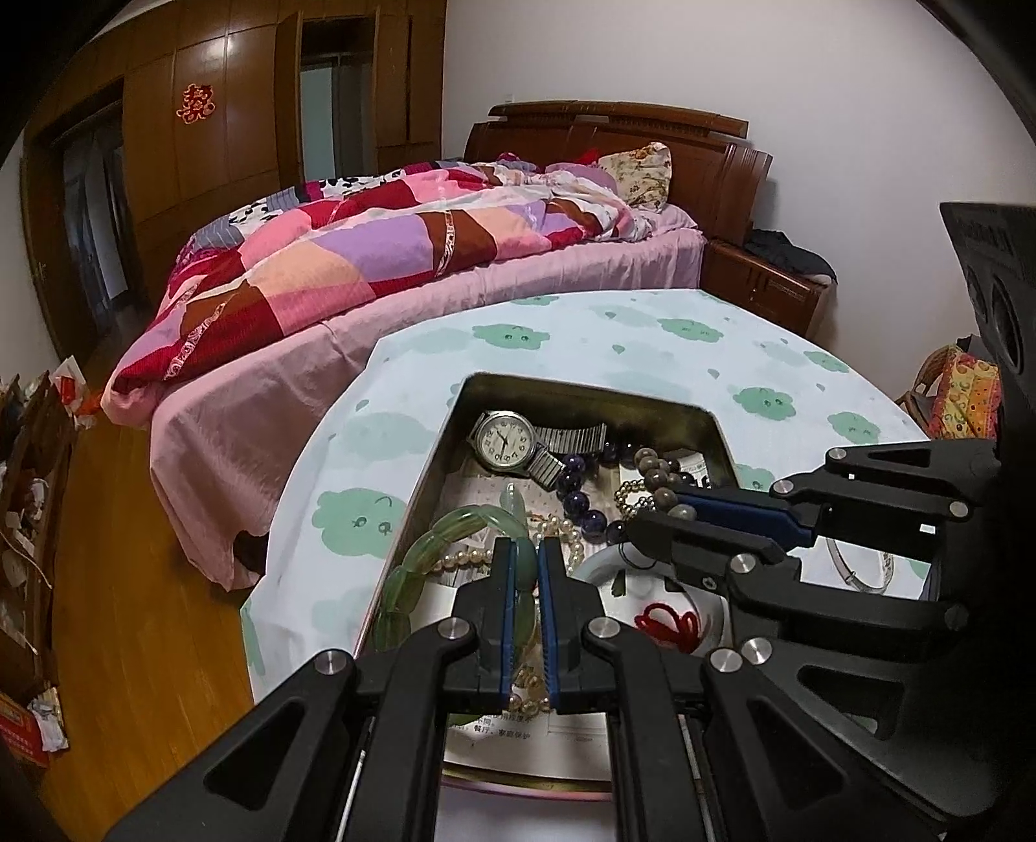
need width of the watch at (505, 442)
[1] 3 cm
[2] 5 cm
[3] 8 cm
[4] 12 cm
1
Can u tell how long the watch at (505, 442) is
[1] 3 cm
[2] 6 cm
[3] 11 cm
2
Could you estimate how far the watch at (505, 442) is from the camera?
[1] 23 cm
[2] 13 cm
1
